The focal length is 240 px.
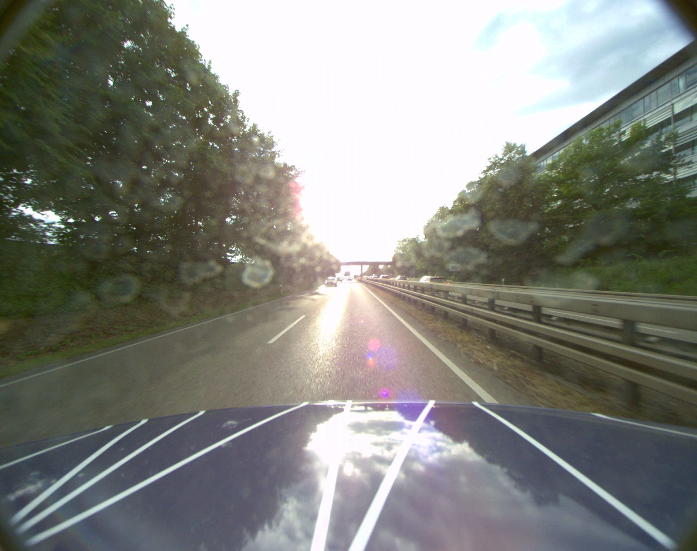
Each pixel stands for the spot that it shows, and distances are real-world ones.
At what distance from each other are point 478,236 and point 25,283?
33.0m

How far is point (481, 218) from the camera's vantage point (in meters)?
30.3

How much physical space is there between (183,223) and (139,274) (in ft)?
14.7

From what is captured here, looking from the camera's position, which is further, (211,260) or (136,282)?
(211,260)

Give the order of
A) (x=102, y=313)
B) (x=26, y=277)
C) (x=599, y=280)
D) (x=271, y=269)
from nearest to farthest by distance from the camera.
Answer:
(x=26, y=277) → (x=102, y=313) → (x=599, y=280) → (x=271, y=269)

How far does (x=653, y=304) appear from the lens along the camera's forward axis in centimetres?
1029

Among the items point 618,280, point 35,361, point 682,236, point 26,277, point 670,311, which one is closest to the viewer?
point 35,361

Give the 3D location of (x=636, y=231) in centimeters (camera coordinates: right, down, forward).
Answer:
(2523, -408, 2152)

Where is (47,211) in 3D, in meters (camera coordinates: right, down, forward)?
(-10.81, -2.38, 8.77)

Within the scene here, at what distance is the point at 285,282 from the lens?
38.1m

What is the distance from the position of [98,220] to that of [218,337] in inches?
435

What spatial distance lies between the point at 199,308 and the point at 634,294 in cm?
2455

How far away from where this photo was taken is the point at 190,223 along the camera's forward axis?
1991 centimetres

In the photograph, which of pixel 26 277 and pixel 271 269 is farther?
pixel 271 269

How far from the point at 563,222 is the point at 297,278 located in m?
37.3

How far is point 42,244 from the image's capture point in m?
8.95

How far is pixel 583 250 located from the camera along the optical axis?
2787 centimetres

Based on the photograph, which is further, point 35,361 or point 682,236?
point 682,236

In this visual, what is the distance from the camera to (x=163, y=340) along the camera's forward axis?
7104 mm

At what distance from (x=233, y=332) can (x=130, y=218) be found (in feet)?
30.0

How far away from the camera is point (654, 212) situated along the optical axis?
18.4 metres

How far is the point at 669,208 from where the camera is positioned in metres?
18.5

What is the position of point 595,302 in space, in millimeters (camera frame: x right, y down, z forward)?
(12908, 1265, 12846)
